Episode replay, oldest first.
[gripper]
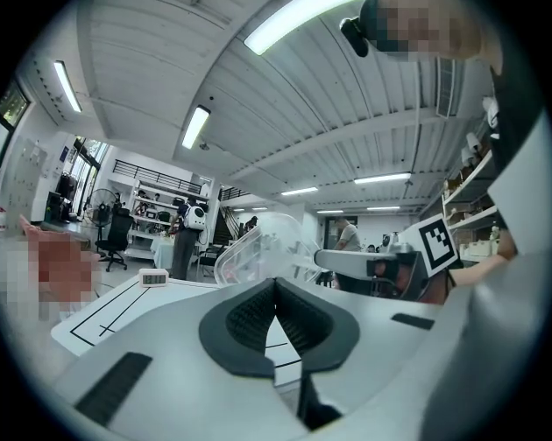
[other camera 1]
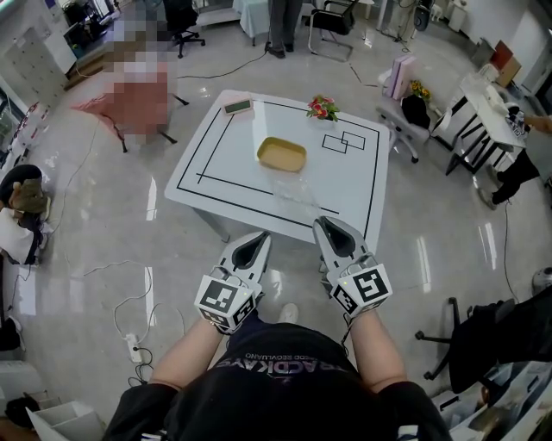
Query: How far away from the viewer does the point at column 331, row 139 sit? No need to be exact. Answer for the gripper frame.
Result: about 1.9 meters
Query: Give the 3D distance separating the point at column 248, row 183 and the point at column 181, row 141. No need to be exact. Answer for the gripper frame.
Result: about 2.6 meters
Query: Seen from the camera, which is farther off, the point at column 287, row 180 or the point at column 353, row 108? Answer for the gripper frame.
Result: the point at column 287, row 180
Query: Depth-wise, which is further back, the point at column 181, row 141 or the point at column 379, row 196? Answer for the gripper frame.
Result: the point at column 379, row 196
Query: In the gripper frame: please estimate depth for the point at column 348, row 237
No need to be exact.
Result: about 1.9 meters
